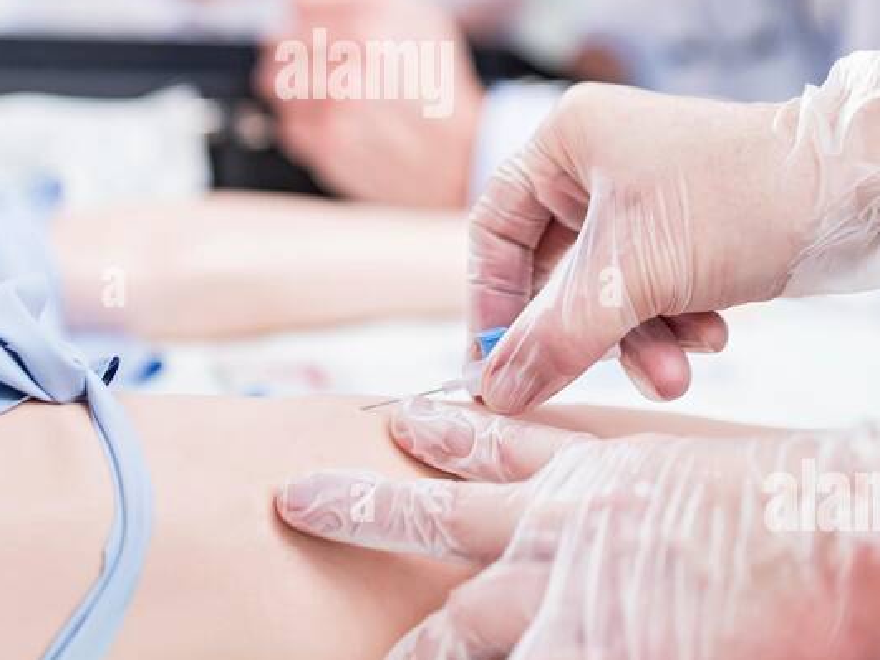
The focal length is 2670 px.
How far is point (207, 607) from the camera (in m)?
0.895
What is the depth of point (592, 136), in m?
0.922
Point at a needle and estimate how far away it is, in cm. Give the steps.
Position in the image: (451, 382)
Edges: (362, 412), (507, 332)
Apparent span = sqrt((507 - 362)^2 + (412 - 332)^2) = 166 px
Physical span ≈ 5.9 cm
Distance = focal length * physical span / apparent span = 2670 * 5.9 / 166 = 94.9 cm
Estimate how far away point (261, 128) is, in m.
1.446
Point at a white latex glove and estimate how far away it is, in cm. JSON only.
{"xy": [696, 221], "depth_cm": 90.4}
